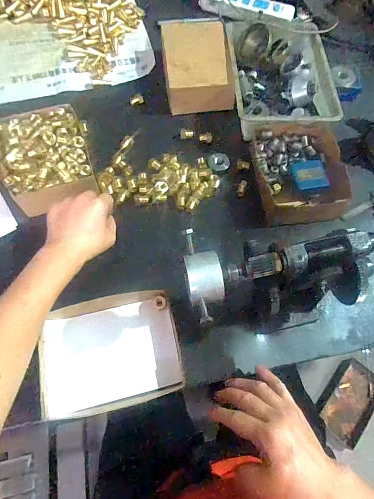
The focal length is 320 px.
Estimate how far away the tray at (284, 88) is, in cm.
58.4
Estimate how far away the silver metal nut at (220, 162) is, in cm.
54.5
